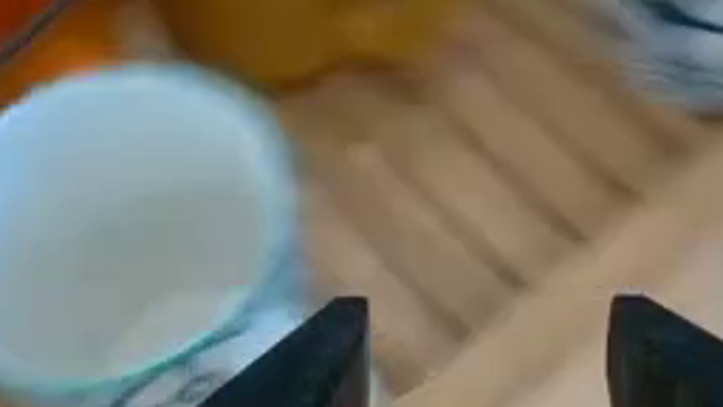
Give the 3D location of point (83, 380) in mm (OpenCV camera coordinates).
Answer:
(-54, 35, 183)

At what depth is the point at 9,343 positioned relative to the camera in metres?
0.192

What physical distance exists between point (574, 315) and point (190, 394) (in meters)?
0.134

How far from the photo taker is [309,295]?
30.3 centimetres

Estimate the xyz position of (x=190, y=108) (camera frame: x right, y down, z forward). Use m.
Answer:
(-0.040, -0.023, 0.218)

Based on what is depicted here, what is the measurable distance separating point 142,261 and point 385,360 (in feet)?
0.348

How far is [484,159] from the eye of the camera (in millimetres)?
327

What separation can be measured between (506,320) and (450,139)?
8.0cm

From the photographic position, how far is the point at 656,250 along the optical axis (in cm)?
29.2

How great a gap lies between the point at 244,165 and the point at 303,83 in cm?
14.4

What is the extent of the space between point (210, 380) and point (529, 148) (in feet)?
0.569

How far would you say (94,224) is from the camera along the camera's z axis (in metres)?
0.222

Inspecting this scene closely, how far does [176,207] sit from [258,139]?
25 millimetres

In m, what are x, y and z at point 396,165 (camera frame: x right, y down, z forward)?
(0.013, -0.014, 0.328)

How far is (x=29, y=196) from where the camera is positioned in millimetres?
218

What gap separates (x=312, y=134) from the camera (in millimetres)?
338

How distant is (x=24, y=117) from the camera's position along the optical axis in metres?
0.217

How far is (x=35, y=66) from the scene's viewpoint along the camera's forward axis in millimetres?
251
